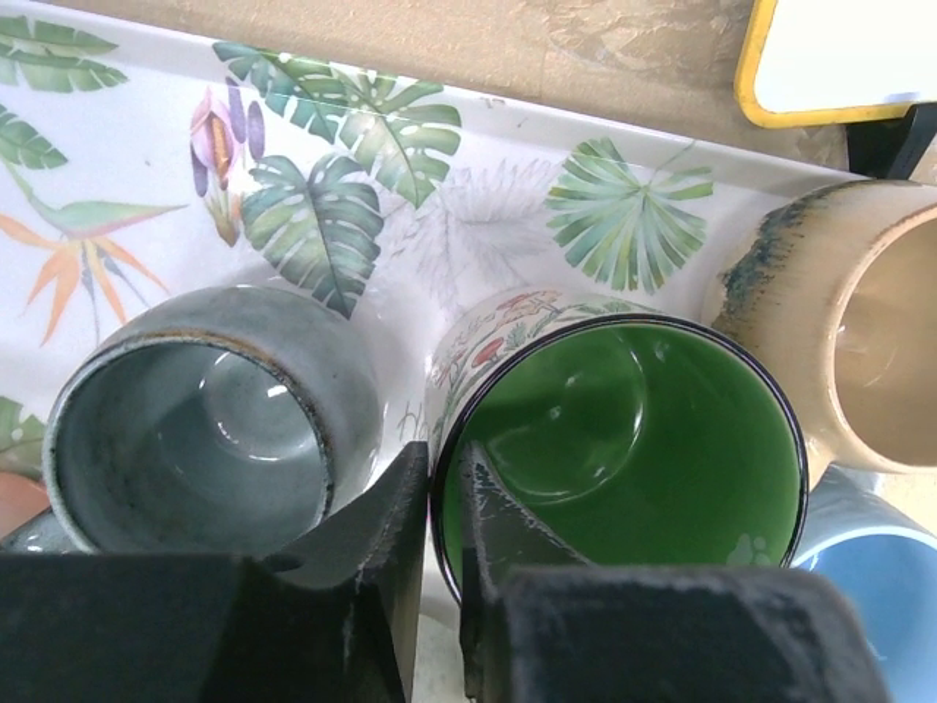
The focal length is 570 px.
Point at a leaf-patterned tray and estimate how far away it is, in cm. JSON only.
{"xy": [177, 164], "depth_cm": 22.5}
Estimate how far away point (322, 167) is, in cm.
22.9
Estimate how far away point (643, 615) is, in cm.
3.2
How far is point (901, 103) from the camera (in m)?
0.218
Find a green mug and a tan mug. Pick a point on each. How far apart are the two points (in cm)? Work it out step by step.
Green mug: pixel (639, 432), depth ≈ 21.0 cm
Tan mug: pixel (827, 293), depth ≈ 16.5 cm
Gap in the image plane ≈ 6.3 cm
Depth gap = 21.0 - 16.5 = 4.5 cm
Total distance = √(gap in the image plane² + depth gap²) = √(6.3² + 4.5²) = 7.7 cm
